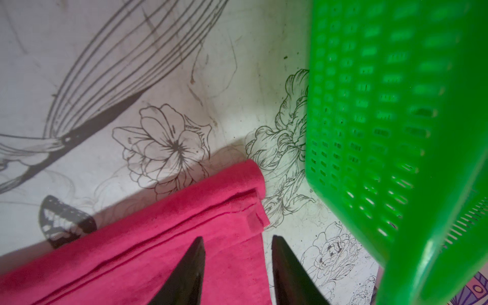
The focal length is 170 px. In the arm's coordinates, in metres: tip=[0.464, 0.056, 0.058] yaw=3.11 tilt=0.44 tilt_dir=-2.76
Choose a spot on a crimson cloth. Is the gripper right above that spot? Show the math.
Crimson cloth: at (114, 267)
Spot straight below the gripper: (226, 218)
Offset right in the image ≈ -0.068 m
Offset up in the image ≈ -0.015 m
Image right, in the arm's axes = (cos(yaw), sin(yaw)) = (cos(3.11), sin(3.11)) = (-1.000, 0.032)
Image up, in the arm's axes = (-sin(yaw), cos(yaw)) = (-0.032, -1.000)
Move = offset right · image right + offset up · image up = -0.068 · (-1.000, 0.032) + (-0.015) · (-0.032, -1.000) = (0.068, 0.013) m
Goal = tip + move = (0.464, 0.056) + (0.068, 0.013) = (0.532, 0.069) m
Distance to move = √(0.068² + 0.013²) = 0.069 m
Lined up (within 0.02 m)? 0.069 ≥ 0.02, so no
